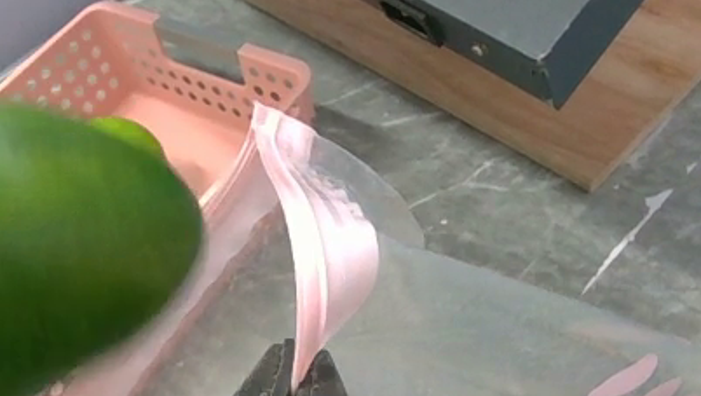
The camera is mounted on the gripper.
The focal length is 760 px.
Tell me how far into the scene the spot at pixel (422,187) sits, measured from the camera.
528 millimeters
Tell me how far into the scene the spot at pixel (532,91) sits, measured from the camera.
301 millimeters
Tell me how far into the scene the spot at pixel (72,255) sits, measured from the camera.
117 millimeters
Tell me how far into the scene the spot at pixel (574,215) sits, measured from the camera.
496 millimeters
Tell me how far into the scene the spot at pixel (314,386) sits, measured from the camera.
116 millimeters
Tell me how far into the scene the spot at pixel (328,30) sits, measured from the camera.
632 millimeters
